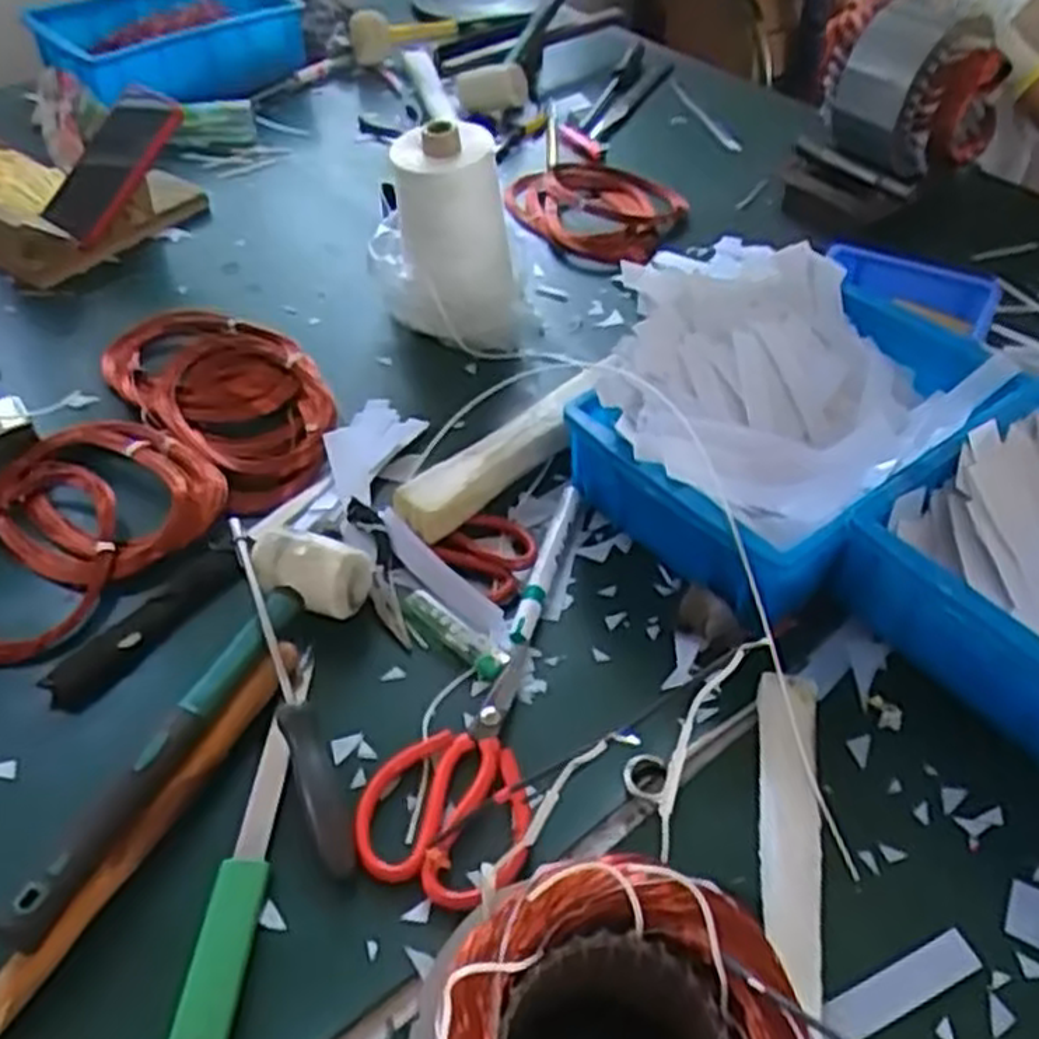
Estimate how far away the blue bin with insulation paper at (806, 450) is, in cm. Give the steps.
Endpoints: (627, 277), (940, 465)
Real size ≈ 26.4 cm
Size in the image = sqrt((940 - 627)^2 + (465 - 277)^2) = 365 px
Focal length ≈ 970 px
Distance from the camera = focal length * real size / size in the image = 970 * 26.4 / 365 = 70.2 cm
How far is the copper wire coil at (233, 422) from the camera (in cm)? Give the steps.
Endpoints: (152, 316), (314, 481)
Real size ≈ 18.5 cm
Size in the image = sqrt((314 - 152)^2 + (481 - 316)^2) = 231 px
Distance from the camera = focal length * real size / size in the image = 970 * 18.5 / 231 = 77.7 cm
